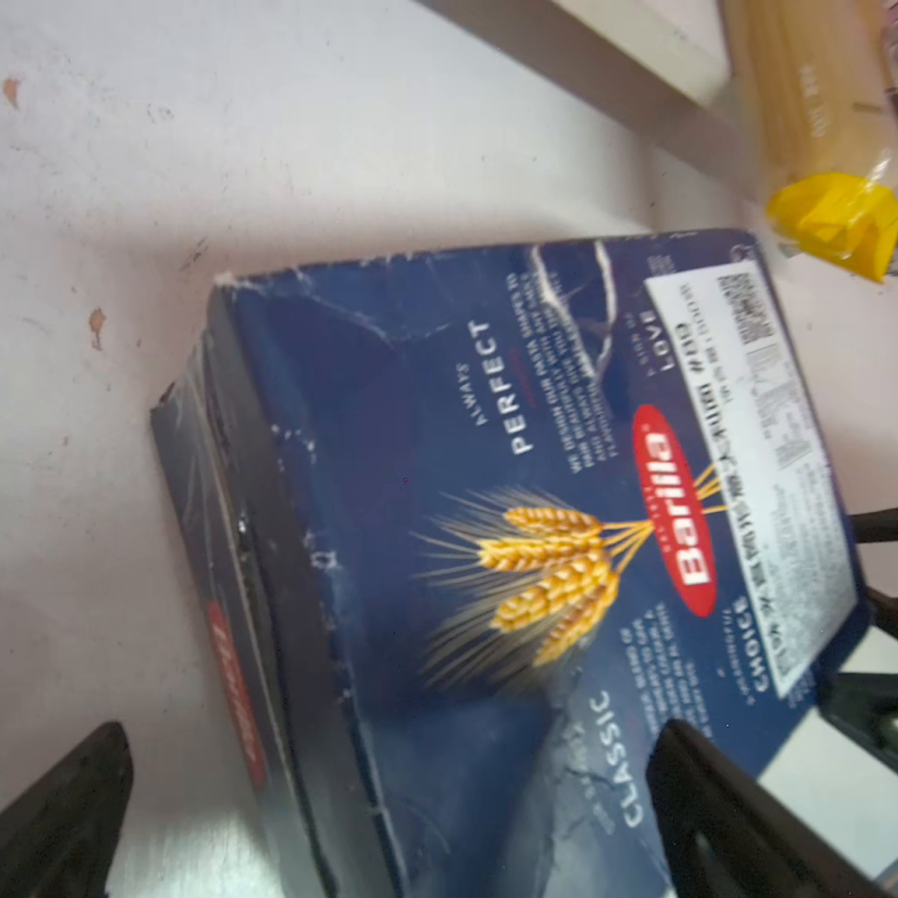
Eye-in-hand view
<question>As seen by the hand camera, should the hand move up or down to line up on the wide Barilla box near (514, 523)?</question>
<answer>up</answer>
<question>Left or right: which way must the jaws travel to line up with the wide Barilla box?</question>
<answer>right</answer>
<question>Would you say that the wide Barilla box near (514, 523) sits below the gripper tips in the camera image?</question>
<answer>no</answer>
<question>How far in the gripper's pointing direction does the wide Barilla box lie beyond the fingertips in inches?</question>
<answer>1</answer>
